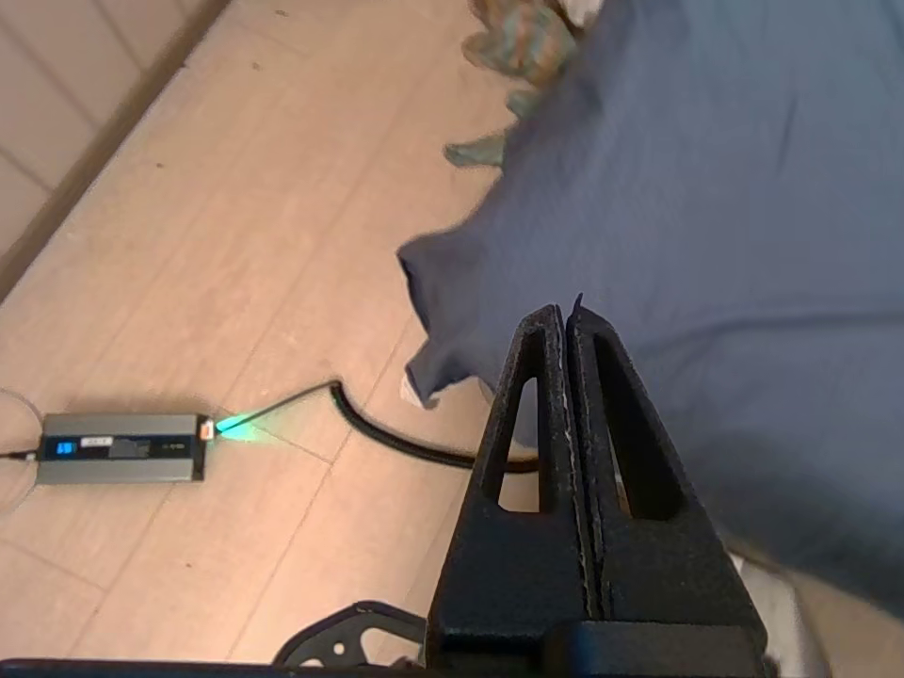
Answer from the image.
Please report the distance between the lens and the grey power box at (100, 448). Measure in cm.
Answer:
102.3 cm
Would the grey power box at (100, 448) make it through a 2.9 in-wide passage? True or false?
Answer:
false
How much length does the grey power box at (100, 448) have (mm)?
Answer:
263 mm
